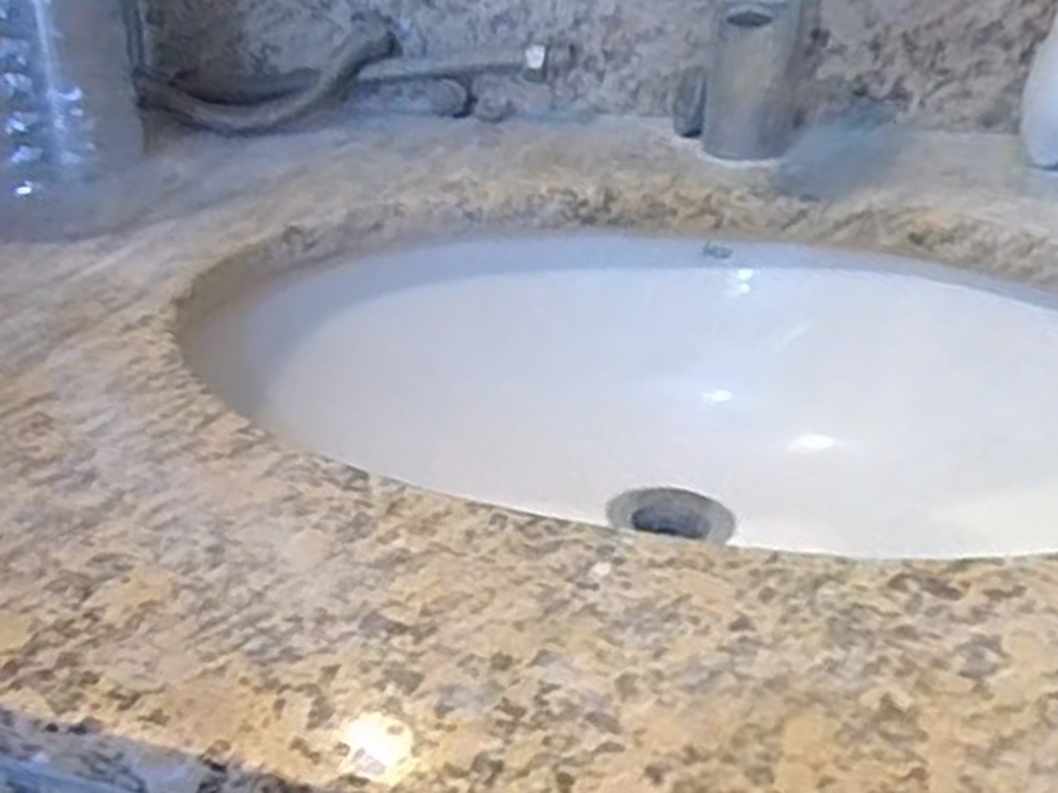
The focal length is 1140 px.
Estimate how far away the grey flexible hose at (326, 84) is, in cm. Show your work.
Edges: (138, 97), (569, 55)
Actual span ≈ 28.0 cm
Apparent span = √((569 − 138)² + (97 − 55)²) = 433 px
Depth = focal length × actual span ÷ apparent span = 1140 × 28.0 ÷ 433 = 73.7 cm
